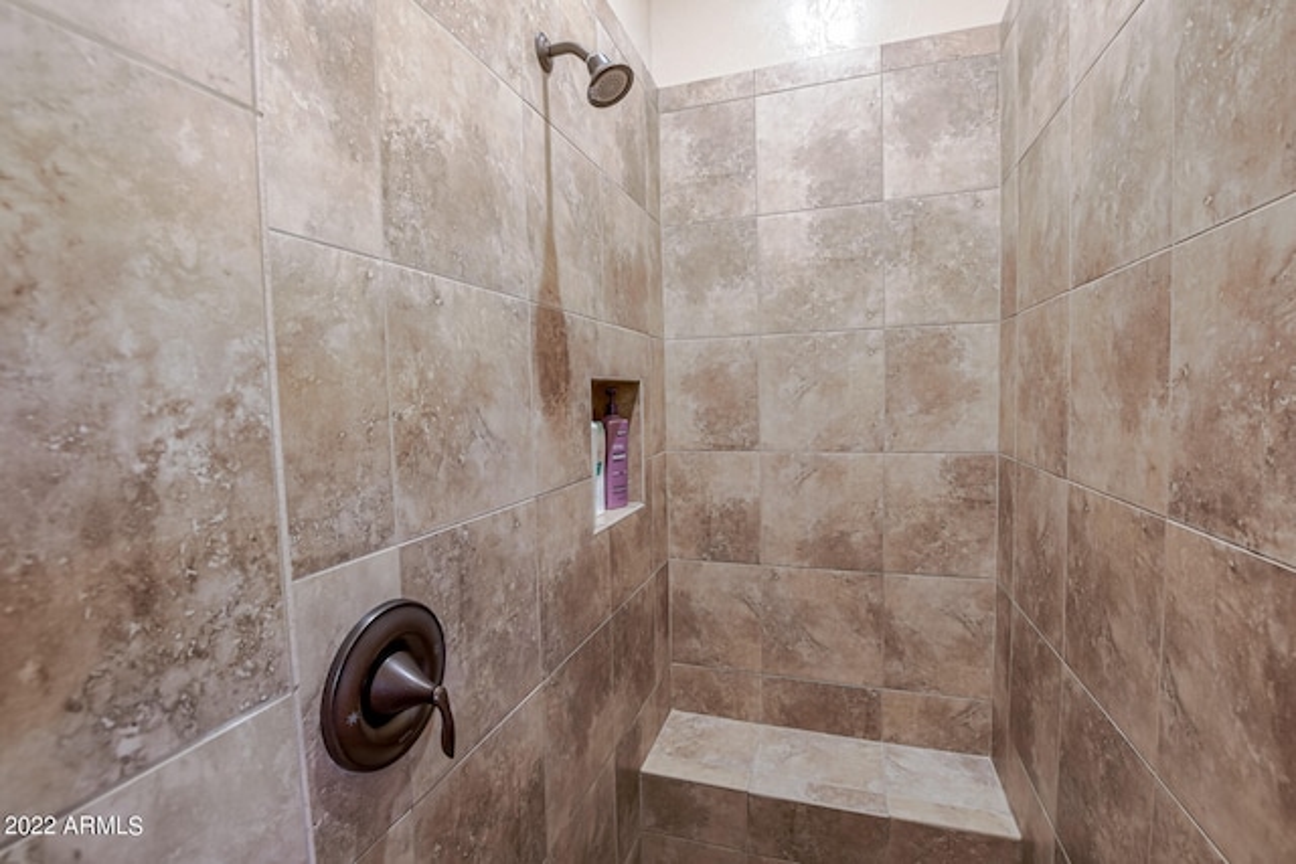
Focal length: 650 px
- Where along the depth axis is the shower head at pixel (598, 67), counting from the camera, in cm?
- 99.1 centimetres, roughly.
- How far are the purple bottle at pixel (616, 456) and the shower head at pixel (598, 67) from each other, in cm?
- I'd say 75.1 centimetres.
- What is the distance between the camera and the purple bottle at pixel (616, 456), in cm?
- I'd say 142.9 centimetres.
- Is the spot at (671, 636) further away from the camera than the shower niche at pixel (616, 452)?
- yes
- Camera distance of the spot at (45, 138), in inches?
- That's 21.1 inches.
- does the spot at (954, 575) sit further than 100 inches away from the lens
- no
